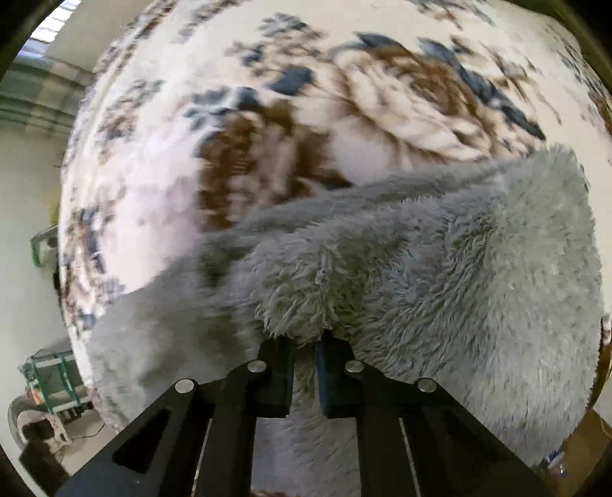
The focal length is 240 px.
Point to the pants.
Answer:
[440,268]

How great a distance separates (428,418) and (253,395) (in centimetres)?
5.6

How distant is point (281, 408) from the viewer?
0.064 metres

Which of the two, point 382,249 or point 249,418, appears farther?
point 382,249

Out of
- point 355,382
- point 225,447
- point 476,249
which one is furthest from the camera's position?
point 476,249

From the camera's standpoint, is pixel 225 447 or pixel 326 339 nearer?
pixel 225 447

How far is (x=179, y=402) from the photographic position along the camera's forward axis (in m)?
0.056

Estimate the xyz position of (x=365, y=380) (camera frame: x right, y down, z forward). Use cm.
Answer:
(2.0, 4.1, 6.9)

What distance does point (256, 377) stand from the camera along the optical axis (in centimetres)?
7.2

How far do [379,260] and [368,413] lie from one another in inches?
2.84

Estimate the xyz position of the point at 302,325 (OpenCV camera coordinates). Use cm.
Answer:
(-0.1, 2.8, 9.7)

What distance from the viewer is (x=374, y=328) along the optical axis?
0.105 meters

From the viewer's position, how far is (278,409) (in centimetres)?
6.4

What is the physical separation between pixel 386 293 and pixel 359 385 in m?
0.051

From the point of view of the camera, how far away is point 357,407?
2.46 inches

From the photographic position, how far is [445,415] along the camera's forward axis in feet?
0.166

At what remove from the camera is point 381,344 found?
10.3cm

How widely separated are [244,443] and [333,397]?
0.032m
